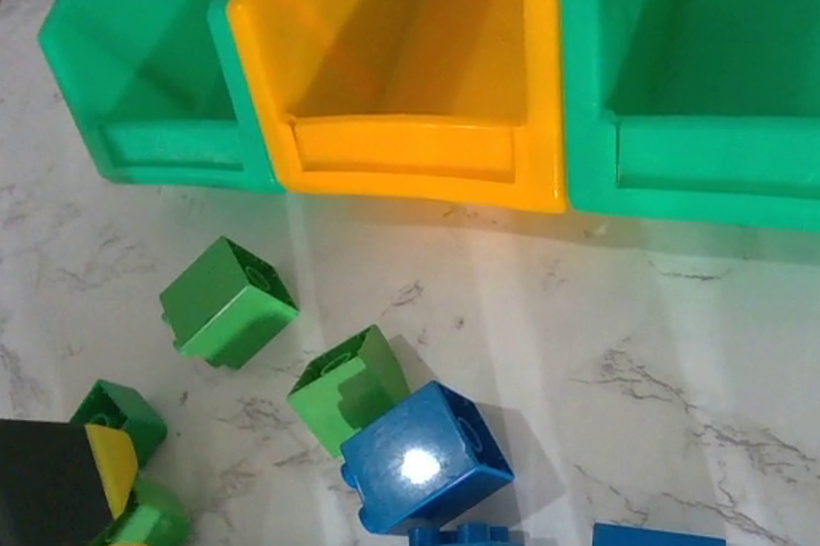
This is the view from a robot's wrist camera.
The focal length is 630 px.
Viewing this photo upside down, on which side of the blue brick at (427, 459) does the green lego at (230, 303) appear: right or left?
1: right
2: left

1: right

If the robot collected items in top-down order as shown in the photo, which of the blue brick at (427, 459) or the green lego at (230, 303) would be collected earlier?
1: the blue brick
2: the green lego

2: the green lego

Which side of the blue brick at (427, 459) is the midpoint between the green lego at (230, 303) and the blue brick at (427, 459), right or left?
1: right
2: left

2: left

